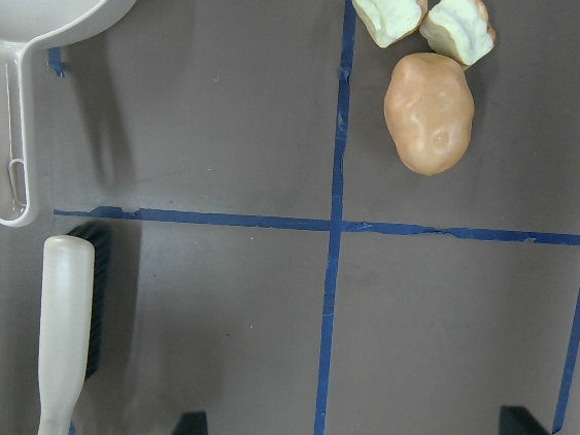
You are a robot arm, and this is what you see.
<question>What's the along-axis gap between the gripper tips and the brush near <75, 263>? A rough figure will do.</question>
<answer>0.24 metres.</answer>
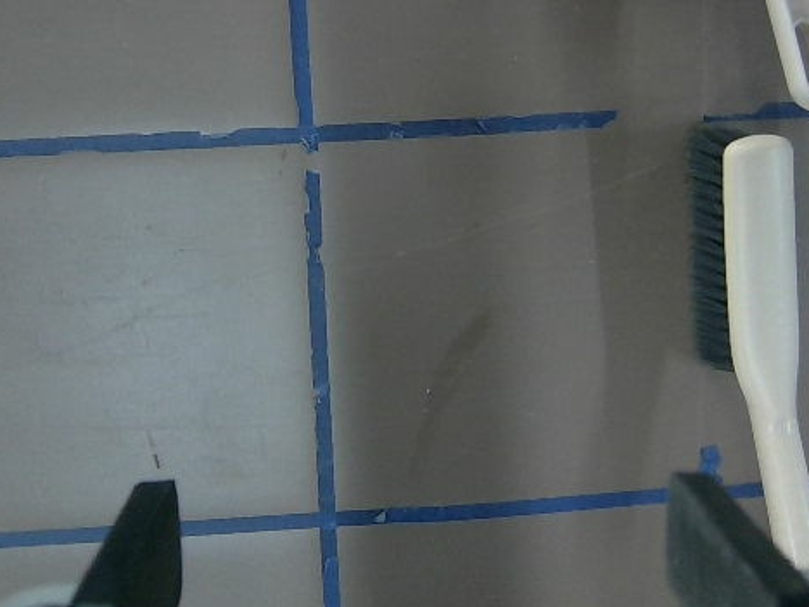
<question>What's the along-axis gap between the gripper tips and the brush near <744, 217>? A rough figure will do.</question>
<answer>0.28 metres.</answer>
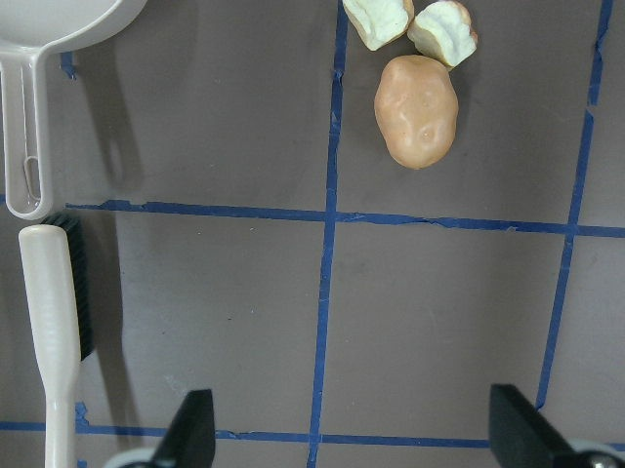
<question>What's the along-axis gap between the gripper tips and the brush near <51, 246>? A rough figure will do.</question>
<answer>0.22 metres.</answer>
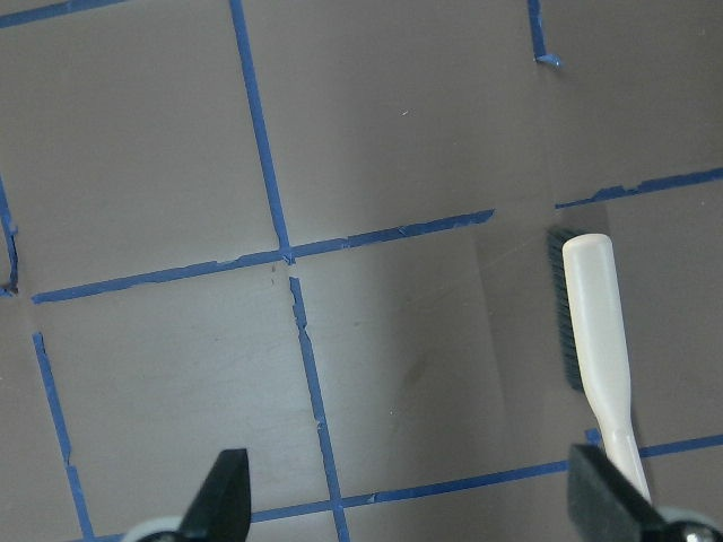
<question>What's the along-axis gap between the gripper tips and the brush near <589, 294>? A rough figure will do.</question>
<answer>0.25 metres.</answer>
